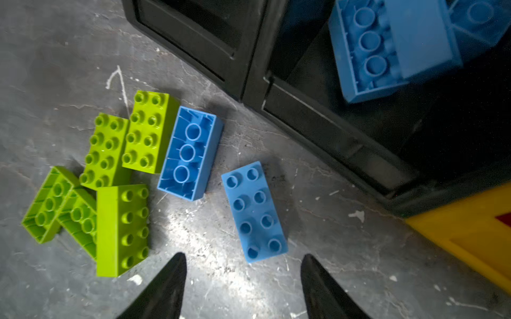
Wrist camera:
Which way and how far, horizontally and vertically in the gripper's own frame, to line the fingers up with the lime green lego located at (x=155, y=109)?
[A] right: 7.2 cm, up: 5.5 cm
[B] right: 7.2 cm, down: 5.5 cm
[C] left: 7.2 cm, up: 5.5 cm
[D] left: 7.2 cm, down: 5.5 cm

[C]

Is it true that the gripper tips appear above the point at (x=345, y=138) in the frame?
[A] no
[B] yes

[A]

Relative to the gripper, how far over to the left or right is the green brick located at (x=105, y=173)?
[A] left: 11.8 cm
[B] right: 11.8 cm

[A]

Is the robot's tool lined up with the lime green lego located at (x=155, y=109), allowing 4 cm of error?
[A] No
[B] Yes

[A]

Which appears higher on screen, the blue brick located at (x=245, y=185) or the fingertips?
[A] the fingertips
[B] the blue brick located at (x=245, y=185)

[B]

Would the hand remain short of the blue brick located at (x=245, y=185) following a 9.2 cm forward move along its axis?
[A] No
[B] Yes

[A]

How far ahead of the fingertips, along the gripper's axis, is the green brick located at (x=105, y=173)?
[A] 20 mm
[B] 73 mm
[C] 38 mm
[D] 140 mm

[B]

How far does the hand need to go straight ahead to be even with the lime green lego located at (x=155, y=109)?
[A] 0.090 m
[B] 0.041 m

[A]

